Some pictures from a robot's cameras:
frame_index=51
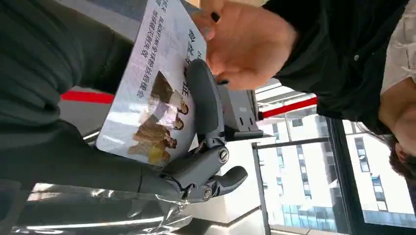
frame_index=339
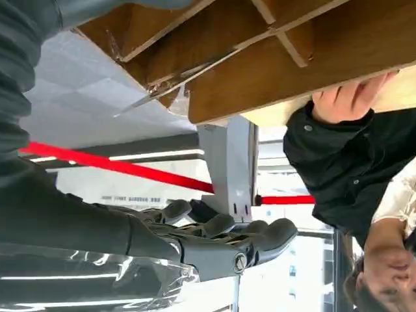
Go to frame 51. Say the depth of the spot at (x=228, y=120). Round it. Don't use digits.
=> one hundred twenty-eight centimetres
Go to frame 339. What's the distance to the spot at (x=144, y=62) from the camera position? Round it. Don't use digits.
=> twenty centimetres
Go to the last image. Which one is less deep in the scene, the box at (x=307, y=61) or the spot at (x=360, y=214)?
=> the box at (x=307, y=61)
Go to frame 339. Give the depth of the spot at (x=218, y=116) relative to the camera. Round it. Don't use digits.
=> nineteen centimetres
